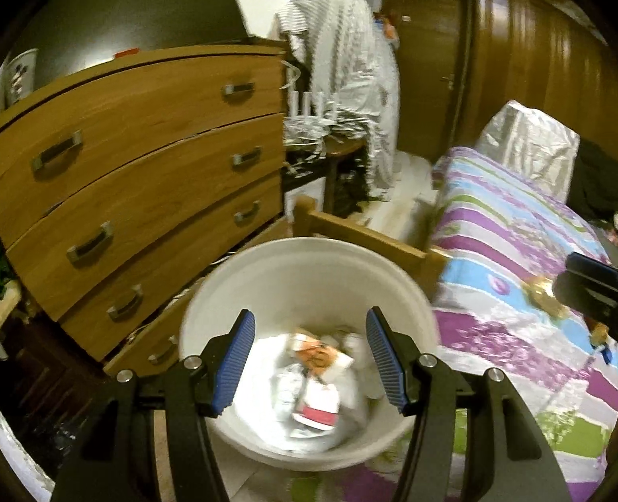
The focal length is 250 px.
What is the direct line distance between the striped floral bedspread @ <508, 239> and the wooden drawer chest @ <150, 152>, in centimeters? It comes to 73.9 centimeters.
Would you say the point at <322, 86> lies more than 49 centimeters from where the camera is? Yes.
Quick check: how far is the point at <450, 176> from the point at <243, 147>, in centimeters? roughly 62.1 centimeters
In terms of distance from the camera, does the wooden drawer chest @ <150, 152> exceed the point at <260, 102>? No.
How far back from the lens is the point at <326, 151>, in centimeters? Maybe 90.8 centimeters.
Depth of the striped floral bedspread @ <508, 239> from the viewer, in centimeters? It's 38.3 centimeters away.
